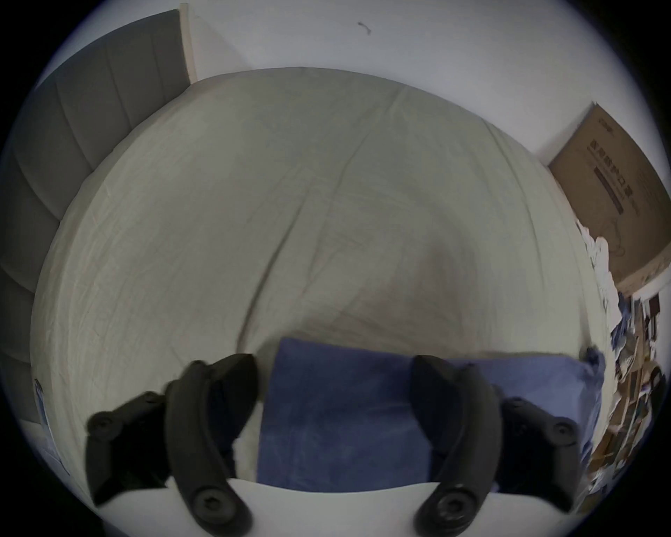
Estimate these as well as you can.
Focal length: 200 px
Q: how far away is the surface at (361, 392) from the camera in this shot
A: 5.6 cm
B: 19.1 cm
C: 10.4 cm
D: 35.1 cm
A: C
Q: What depth does the camera see the surface at (356, 260) at?
A: 8.0 cm
B: 4.7 cm
C: 22.8 cm
D: 13.5 cm
A: D
Q: For the log: distance between the surface at (330, 151) and the surface at (361, 392)?
A: 11.1 cm
B: 21.3 cm
A: B
